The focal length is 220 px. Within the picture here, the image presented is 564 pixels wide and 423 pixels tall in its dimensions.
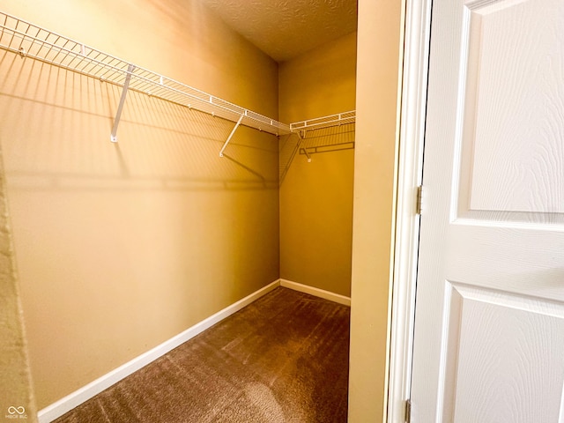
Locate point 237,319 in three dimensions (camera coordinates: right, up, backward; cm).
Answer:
(-40, -98, -204)

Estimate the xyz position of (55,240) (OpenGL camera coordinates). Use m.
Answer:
(-1.15, -0.15, -1.14)

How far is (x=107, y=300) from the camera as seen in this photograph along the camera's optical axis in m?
1.33

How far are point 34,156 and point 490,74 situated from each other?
188 centimetres

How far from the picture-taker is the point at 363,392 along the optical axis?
94 centimetres

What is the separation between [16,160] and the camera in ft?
3.38

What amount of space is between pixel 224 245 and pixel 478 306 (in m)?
1.74

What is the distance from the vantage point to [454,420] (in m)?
0.84

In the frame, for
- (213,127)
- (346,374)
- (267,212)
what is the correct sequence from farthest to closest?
(267,212) → (213,127) → (346,374)

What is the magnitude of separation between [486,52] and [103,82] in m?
1.74

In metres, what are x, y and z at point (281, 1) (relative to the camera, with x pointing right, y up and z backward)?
(0.00, 1.55, -1.65)

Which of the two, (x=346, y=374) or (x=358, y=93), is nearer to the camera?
(x=358, y=93)

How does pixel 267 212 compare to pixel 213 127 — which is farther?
pixel 267 212

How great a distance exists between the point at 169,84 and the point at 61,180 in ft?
2.82

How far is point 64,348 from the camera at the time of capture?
1.19m

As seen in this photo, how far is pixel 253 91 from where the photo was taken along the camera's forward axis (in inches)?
86.8

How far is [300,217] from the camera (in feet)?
8.20

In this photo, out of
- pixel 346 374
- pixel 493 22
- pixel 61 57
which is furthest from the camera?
pixel 346 374

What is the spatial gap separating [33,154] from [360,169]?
59.4 inches

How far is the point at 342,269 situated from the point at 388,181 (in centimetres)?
163

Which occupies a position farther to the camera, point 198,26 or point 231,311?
point 231,311

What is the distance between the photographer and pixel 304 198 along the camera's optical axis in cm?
245

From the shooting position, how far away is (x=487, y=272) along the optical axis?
2.45ft
